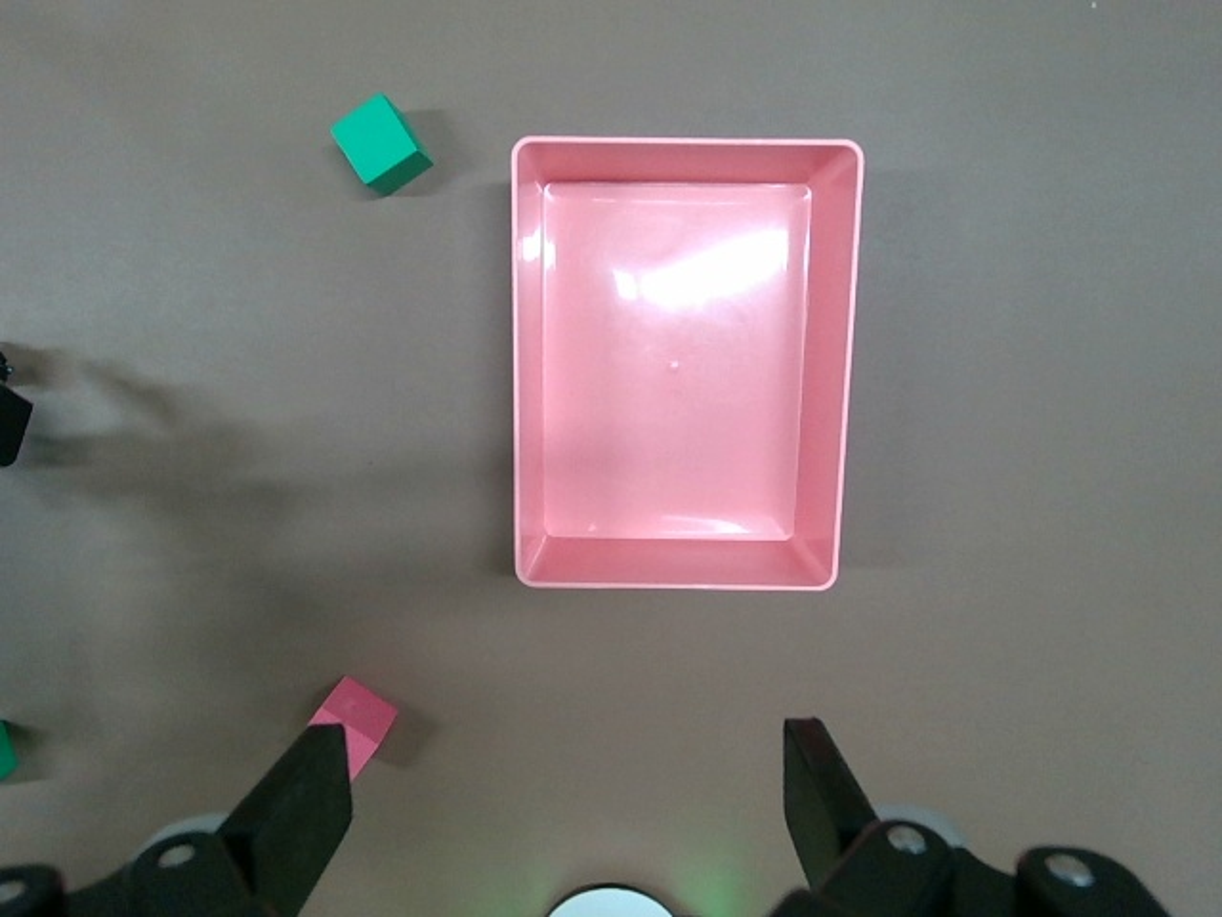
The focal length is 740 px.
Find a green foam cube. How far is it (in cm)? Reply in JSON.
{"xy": [379, 144], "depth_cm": 55.1}
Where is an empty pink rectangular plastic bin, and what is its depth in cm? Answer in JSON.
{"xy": [680, 363], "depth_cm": 62.2}
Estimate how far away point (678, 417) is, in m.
0.631
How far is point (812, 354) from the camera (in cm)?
59.8
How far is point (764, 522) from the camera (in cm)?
64.6
